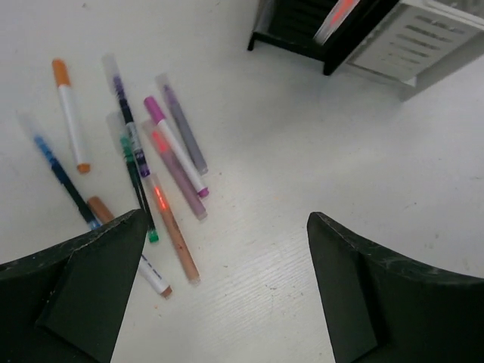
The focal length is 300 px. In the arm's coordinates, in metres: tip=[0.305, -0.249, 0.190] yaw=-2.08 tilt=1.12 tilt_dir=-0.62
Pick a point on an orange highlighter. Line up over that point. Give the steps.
Orange highlighter: pixel (192, 274)
Where the gripper would land: (197, 235)
Gap right in the image ≈ -0.004 m
Gap up in the image ≈ -0.039 m
Image right, in the arm's axes = (cos(yaw), sin(yaw)) = (cos(-2.08), sin(-2.08)) = (-0.487, -0.873)
Image up, in the arm's axes = (-sin(yaw), cos(yaw)) = (0.873, -0.487)
Move = gap right * image right + gap up * image up = -0.004 * (-0.487, -0.873) + (-0.039) * (0.873, -0.487) = (-0.032, 0.022) m
Target = tip + move = (0.305, -0.249) + (-0.032, 0.022) = (0.273, -0.227) m
Distance to move = sqrt((-0.032)^2 + 0.022^2) = 0.039 m
Lined up before moving (within 0.02 m)? 0.039 >= 0.02, so no
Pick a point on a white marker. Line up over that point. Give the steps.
White marker: pixel (68, 102)
Where the gripper would land: (197, 235)
Gap right in the image ≈ -0.138 m
Gap up in the image ≈ 0.132 m
Image right, in the arm's axes = (cos(yaw), sin(yaw)) = (cos(-2.08), sin(-2.08)) = (-0.487, -0.873)
Image up, in the arm's axes = (-sin(yaw), cos(yaw)) = (0.873, -0.487)
Move = gap right * image right + gap up * image up = -0.138 * (-0.487, -0.873) + 0.132 * (0.873, -0.487) = (0.182, 0.056) m
Target = tip + move = (0.305, -0.249) + (0.182, 0.056) = (0.487, -0.193) m
Distance to move = sqrt(0.182^2 + 0.056^2) = 0.190 m
Lined up before moving (within 0.02 m)? 0.190 >= 0.02, so no
